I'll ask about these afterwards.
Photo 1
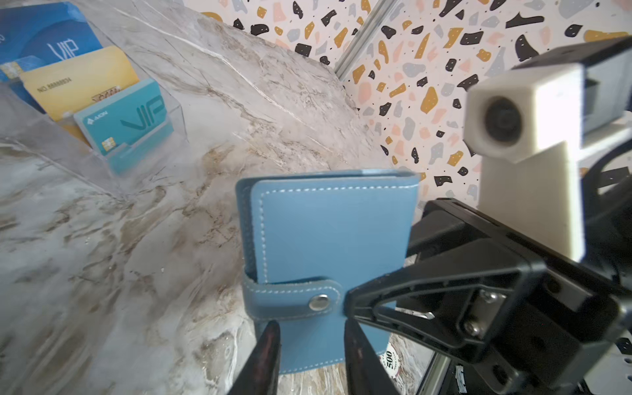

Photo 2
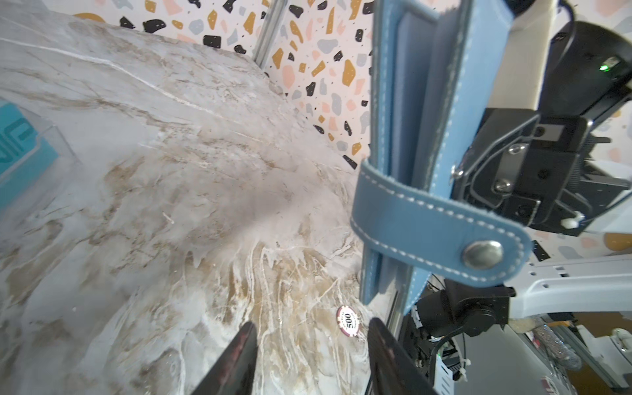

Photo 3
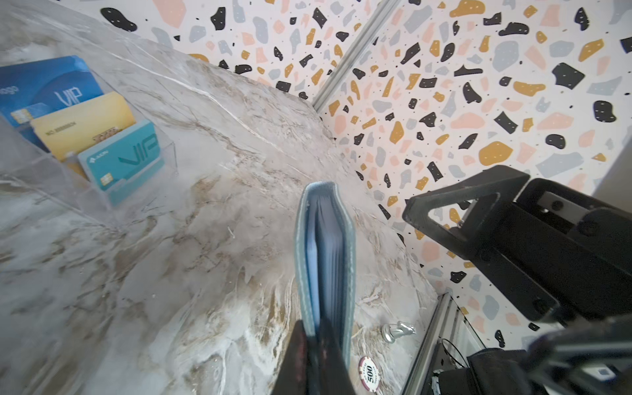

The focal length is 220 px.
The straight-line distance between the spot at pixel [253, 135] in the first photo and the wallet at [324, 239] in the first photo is 30.1 centimeters.
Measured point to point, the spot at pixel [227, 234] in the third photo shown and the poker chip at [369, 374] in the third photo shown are 27.1 centimeters apart.
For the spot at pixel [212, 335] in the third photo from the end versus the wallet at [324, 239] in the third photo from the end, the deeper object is the spot at pixel [212, 335] in the third photo from the end.
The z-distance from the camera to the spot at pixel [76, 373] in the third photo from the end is 14.8 centimeters.
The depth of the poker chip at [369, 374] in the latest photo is 31.7 centimeters.
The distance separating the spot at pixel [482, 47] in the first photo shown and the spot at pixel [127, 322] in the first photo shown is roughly 78.1 centimeters.
